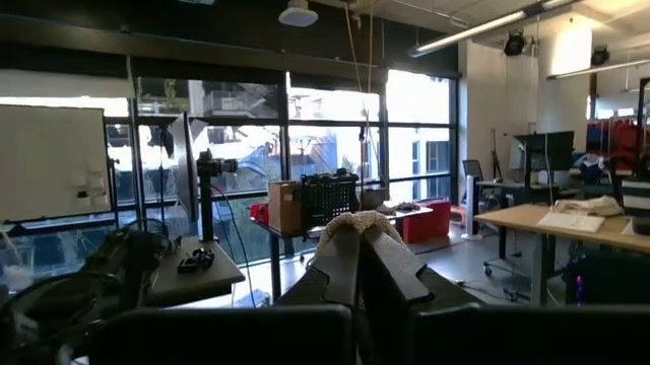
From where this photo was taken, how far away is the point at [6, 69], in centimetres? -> 269.0
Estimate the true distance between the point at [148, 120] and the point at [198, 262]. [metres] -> 2.570
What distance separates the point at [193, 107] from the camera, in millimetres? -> 3450
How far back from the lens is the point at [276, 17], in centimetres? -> 368.3
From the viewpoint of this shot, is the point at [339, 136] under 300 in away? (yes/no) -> yes
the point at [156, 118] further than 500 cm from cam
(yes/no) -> no
